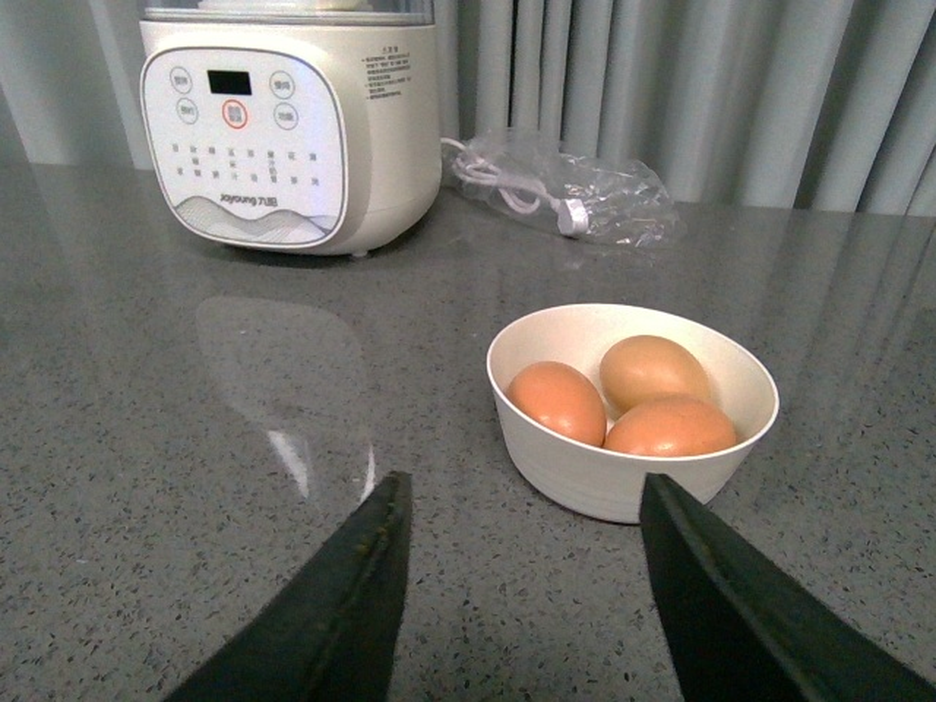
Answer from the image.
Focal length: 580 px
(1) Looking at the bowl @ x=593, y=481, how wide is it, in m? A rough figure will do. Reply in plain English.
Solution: 0.11 m or so.
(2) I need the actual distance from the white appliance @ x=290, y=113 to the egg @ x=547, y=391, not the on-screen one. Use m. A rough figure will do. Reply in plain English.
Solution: About 0.26 m.
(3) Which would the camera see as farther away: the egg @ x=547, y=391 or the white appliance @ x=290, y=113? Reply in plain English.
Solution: The white appliance sits farther back.
